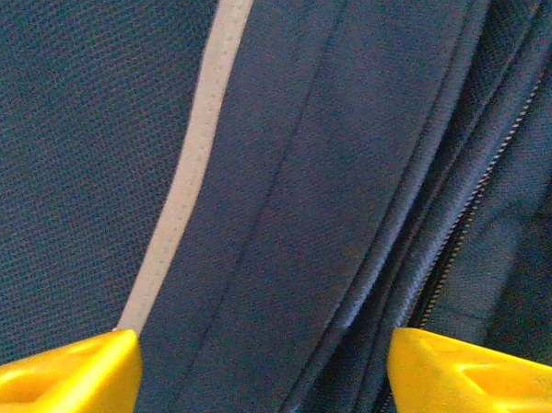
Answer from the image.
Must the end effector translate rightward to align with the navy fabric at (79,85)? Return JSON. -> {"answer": false}
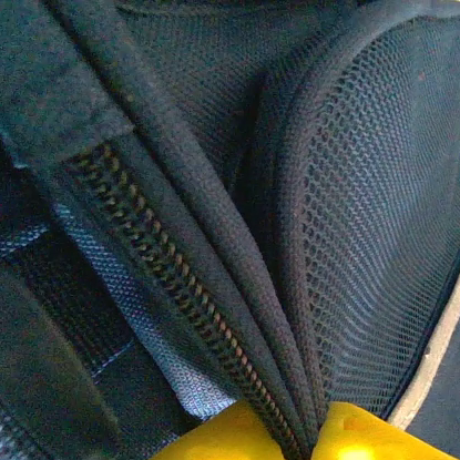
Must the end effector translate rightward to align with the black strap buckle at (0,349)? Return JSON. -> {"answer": false}
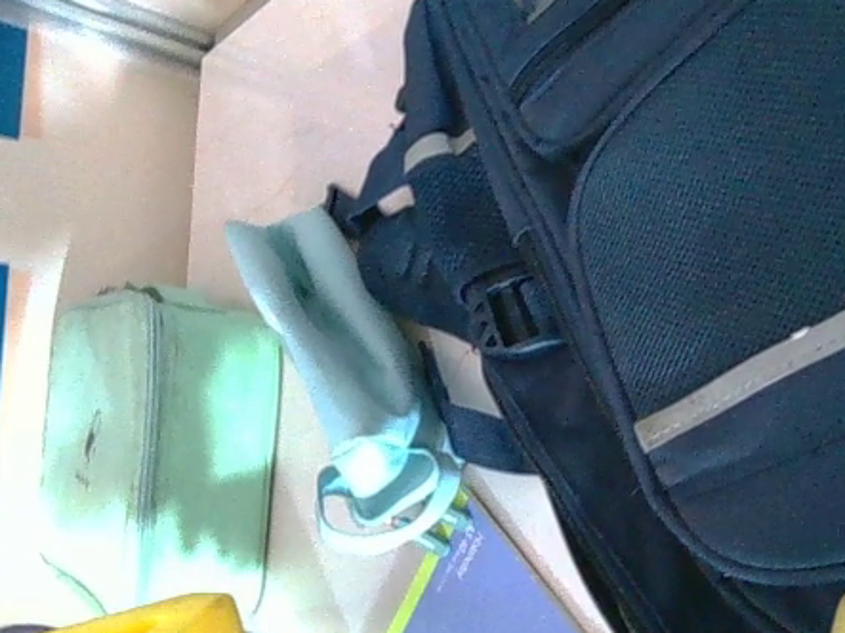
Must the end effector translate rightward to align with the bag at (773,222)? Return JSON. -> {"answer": true}
